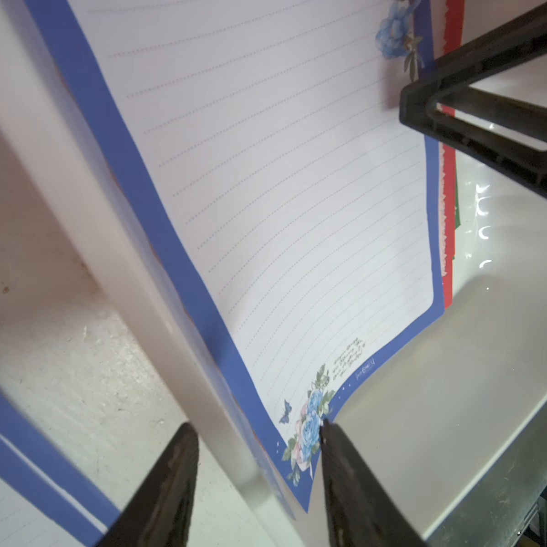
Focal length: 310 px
> Please report the distance between the fingertips and the blue-bordered sheet at [291, 213].
8.9 centimeters.
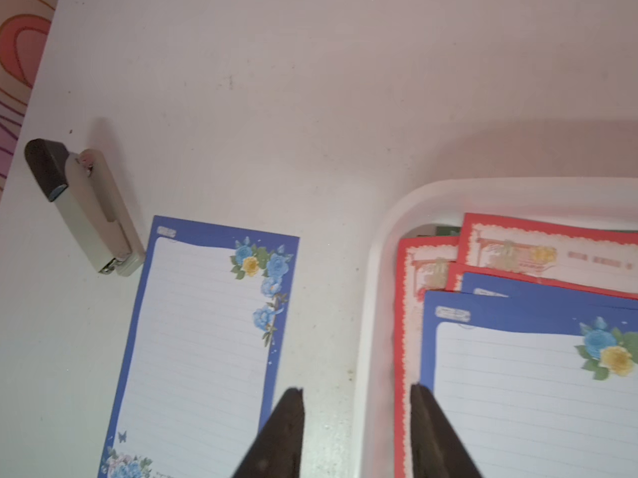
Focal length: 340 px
> Please report the distance between the fingertips and the box at [376, 278].
14.8 centimeters.
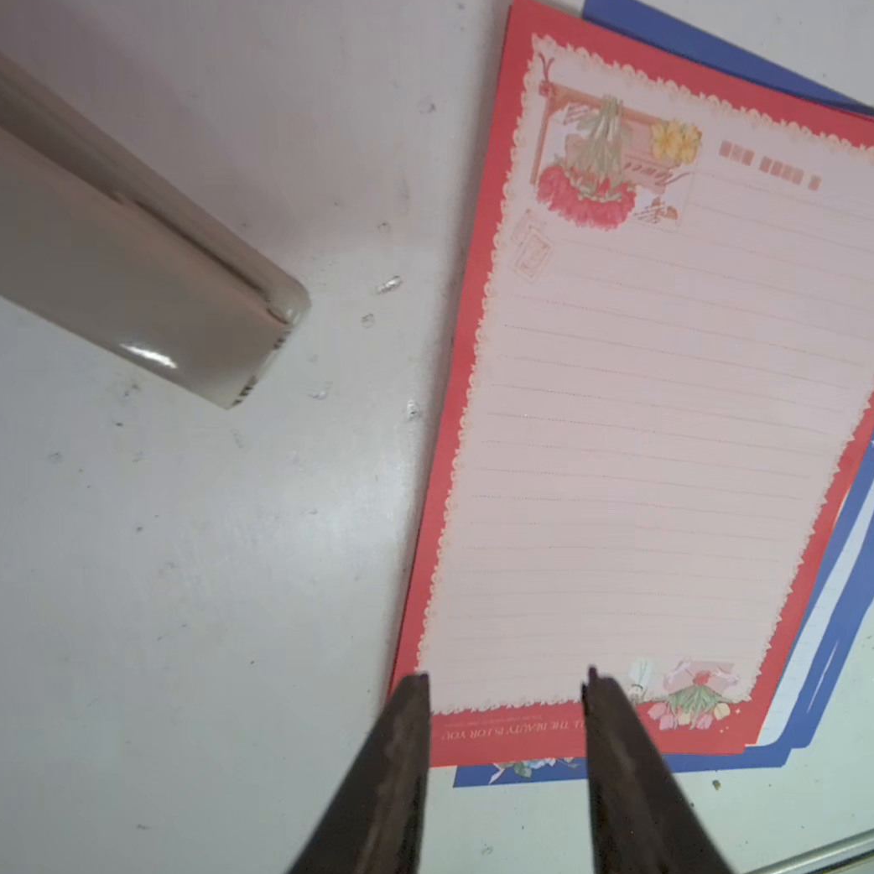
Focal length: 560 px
> Please report the distance between the fingertips and the red-bordered sheet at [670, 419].
12.9 centimeters.
